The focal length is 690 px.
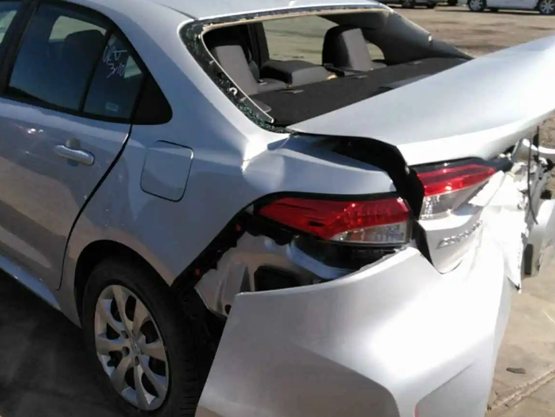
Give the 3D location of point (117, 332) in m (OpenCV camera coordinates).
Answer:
(-0.67, 0.52, 2.80)

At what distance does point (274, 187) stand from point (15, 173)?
157 cm

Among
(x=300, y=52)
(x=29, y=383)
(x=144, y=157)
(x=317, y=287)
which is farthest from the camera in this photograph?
(x=300, y=52)

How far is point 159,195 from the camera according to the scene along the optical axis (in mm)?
2413

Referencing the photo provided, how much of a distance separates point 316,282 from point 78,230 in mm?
1178

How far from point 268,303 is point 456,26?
67.0 ft

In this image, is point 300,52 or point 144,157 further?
point 300,52

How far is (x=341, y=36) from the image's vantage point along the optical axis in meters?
3.61

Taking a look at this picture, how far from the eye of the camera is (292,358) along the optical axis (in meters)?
2.06

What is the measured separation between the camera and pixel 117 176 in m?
2.57

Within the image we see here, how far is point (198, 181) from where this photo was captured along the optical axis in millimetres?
2293

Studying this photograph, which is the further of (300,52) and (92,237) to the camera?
(300,52)

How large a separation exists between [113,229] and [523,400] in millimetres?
1997

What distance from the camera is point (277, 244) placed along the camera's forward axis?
2126mm

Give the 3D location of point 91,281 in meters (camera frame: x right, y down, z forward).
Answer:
(-0.77, 0.30, 2.79)

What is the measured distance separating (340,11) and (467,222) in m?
1.58

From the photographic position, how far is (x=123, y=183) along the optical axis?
2.54 metres

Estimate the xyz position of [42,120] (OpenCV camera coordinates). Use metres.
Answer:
(-1.05, -0.39, 2.97)

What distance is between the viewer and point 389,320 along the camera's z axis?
2.01 meters

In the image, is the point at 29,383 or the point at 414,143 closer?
the point at 414,143

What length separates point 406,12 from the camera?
27.8m

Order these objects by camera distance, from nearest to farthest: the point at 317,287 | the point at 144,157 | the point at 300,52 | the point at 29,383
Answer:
the point at 317,287, the point at 144,157, the point at 29,383, the point at 300,52

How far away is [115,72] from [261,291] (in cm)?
120
